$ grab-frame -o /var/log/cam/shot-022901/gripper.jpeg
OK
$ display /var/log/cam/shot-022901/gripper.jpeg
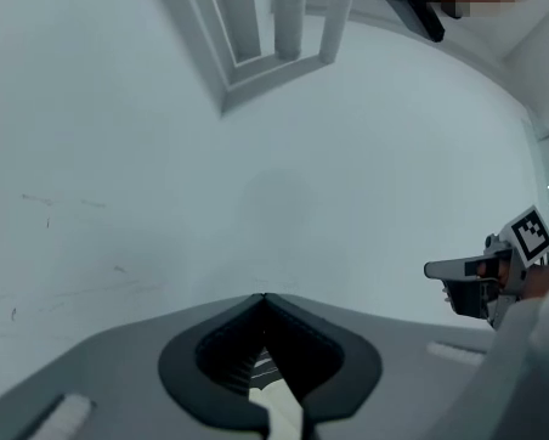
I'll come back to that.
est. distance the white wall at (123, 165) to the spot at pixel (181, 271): 17.3 inches.
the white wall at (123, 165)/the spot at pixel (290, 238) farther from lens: The spot at pixel (290, 238).
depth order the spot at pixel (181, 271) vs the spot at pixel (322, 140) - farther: The spot at pixel (322, 140).
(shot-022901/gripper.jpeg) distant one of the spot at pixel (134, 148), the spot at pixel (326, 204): The spot at pixel (326, 204).
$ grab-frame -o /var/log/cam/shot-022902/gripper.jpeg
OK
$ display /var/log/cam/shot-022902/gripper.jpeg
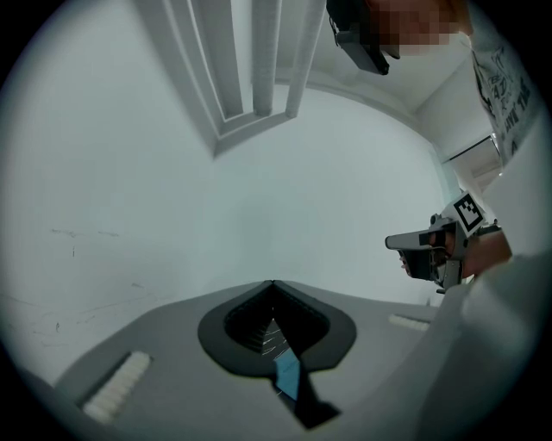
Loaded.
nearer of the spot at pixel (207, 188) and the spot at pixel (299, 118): The spot at pixel (207, 188).
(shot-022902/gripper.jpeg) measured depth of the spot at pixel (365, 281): 25.7 inches.
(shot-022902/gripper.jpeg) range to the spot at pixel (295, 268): 25.8 inches.
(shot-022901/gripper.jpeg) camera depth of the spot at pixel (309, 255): 28.3 inches.
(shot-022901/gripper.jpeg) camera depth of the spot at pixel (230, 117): 30.8 inches.
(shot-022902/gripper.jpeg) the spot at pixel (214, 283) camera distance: 24.2 inches.
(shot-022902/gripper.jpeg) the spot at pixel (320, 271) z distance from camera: 25.8 inches.
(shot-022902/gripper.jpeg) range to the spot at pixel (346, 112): 36.1 inches.
